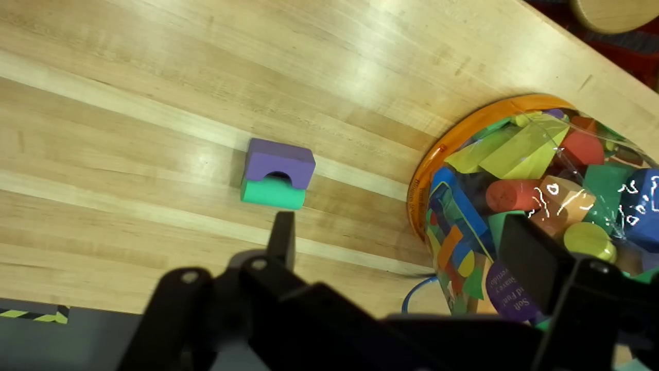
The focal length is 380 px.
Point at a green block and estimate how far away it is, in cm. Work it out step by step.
Location: (273, 195)
Opposite edges: (241, 186), (304, 197)
Size in the image = √((304 − 241)² + (197 − 186)²) = 64 px
True size ≈ 7.7 cm
Distance from the camera = focal length × true size ÷ size in the image = 380 × 7.7 ÷ 64 = 45.7 cm
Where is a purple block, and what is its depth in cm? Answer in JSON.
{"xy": [280, 160], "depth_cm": 42.8}
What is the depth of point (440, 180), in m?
0.489
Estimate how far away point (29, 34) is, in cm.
34.1
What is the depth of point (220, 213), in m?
0.487
